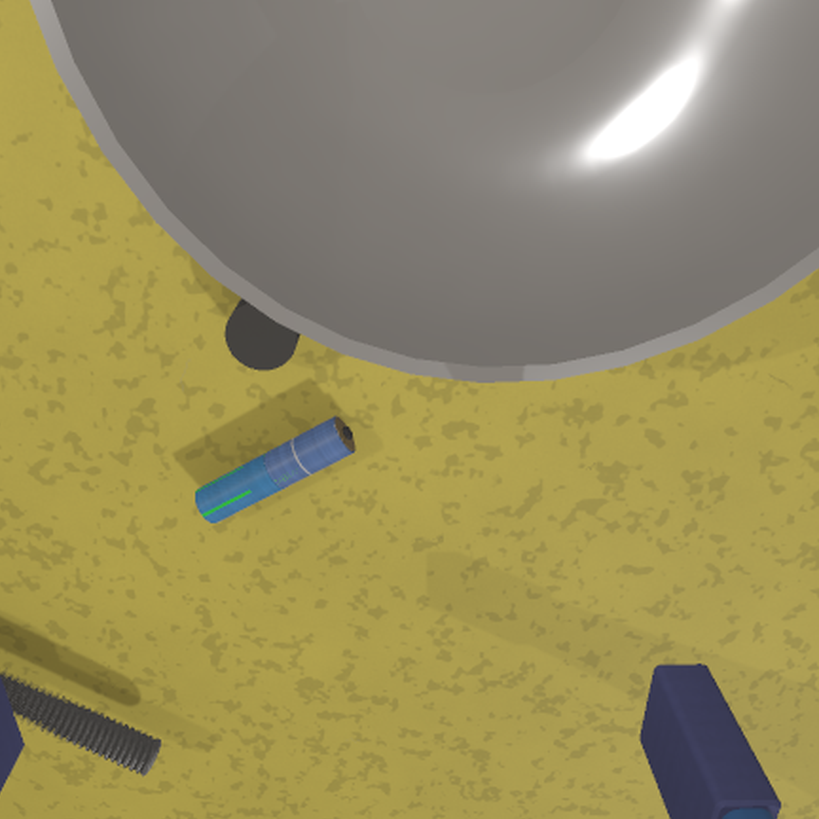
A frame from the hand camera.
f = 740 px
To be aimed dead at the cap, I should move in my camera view up.
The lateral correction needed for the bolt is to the left.
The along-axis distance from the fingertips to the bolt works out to 2.8 inches.
